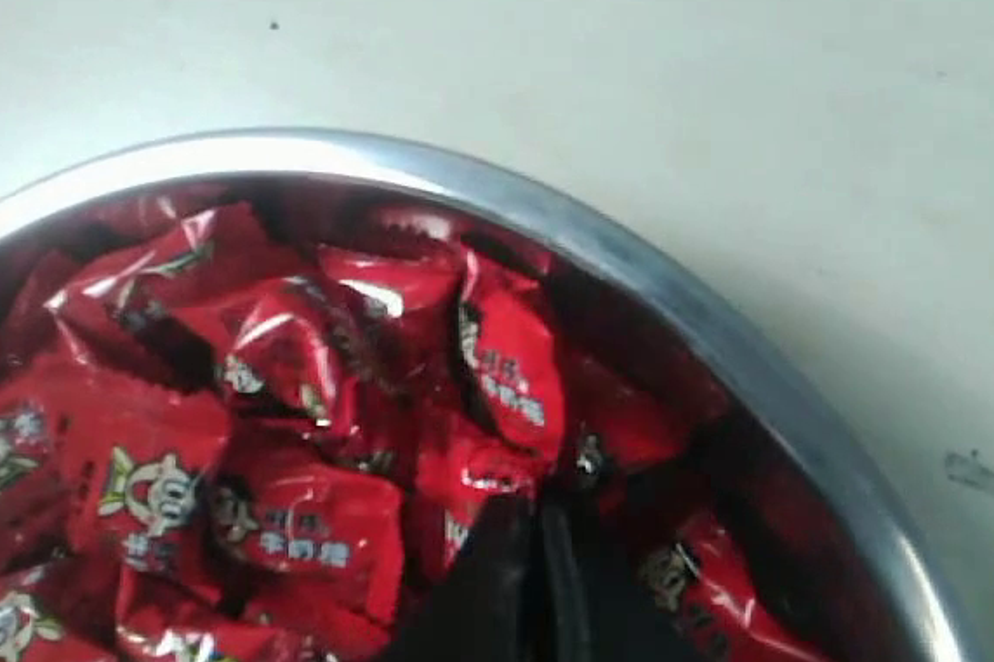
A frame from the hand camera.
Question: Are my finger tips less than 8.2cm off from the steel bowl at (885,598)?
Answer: Yes.

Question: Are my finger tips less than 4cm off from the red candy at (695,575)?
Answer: Yes.

